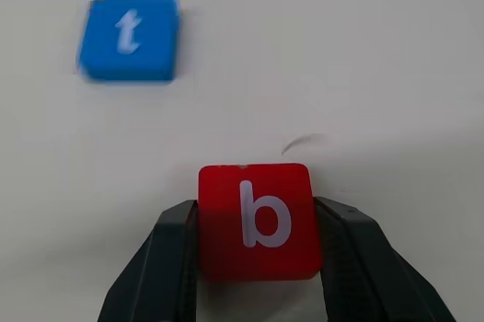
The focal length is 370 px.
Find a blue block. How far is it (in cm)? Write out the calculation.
Position in the image: (129, 43)
Endpoints: (83, 39), (176, 39)
Apparent size = 176 - 83 = 93 px
True size ~ 3.3 cm
Distance = focal length * true size / apparent size = 370 * 3.3 / 93 = 13.1 cm
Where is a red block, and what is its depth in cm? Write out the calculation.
Position in the image: (258, 233)
Endpoints: (258, 165), (260, 280)
Apparent size = sqrt((260 - 258)**2 + (280 - 165)**2) = 115 px
True size ~ 3.0 cm
Distance = focal length * true size / apparent size = 370 * 3.0 / 115 = 9.7 cm
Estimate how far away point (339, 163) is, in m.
0.124
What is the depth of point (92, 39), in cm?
12.9
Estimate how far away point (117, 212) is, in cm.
11.7
